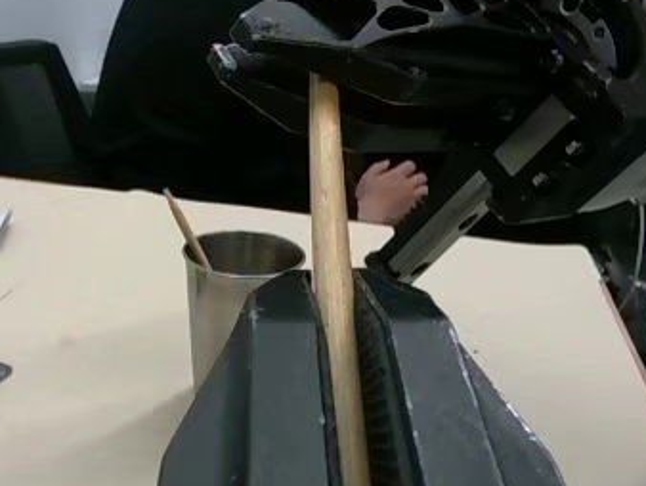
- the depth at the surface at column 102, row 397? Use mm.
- 397 mm.
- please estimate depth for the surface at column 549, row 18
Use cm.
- 16.9 cm.
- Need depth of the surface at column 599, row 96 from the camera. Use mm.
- 160 mm.
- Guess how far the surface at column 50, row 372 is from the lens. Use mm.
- 415 mm.
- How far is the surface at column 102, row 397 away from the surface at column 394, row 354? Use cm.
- 35.5 cm.
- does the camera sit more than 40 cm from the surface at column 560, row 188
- No.
